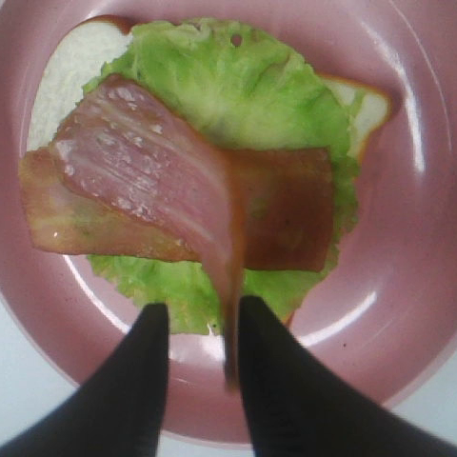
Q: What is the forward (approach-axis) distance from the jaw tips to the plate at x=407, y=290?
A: about 4.7 cm
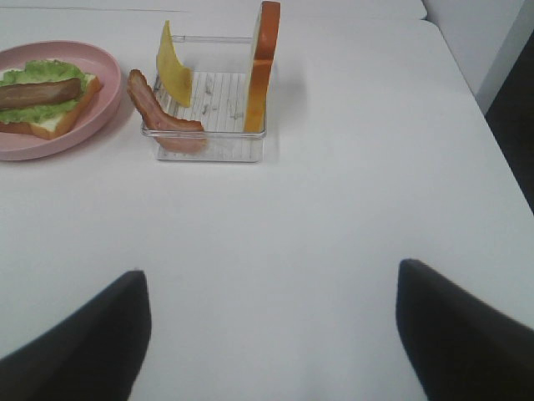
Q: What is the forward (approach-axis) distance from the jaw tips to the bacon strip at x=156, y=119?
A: about 34.7 cm
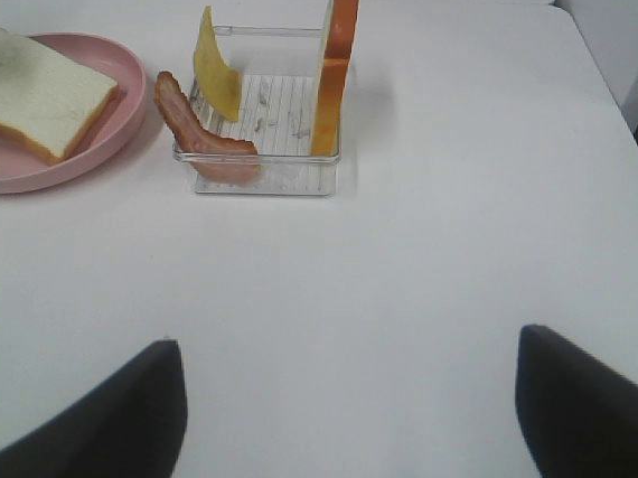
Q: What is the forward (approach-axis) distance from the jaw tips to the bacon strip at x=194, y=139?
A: about 34.6 cm
